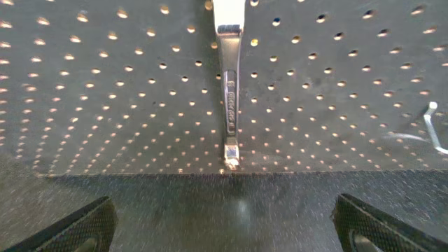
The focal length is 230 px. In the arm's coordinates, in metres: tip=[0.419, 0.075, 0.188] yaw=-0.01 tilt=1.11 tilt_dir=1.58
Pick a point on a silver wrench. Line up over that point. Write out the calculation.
Silver wrench: at (230, 92)
Where the gripper would land: below the picture
Gap right in the picture ≈ 0.001 m
Gap up in the picture ≈ 0.091 m
Picture right, in the arm's axes = (cos(yaw), sin(yaw)) = (cos(-0.01), sin(-0.01)) = (1.000, -0.010)
Picture up, in the arm's axes = (-sin(yaw), cos(yaw)) = (0.010, 1.000)
Move = gap right × picture right + gap up × picture up = 0.001 × (1.000, -0.010) + 0.091 × (0.010, 1.000) = (0.002, 0.091) m
Goal = tip + move = (0.419, 0.075) + (0.002, 0.091) = (0.421, 0.166) m
Length of the move = √(0.002² + 0.091²) = 0.091 m
Lined up to begin with (within 0.02 m)? 0.091 ≥ 0.02, so no
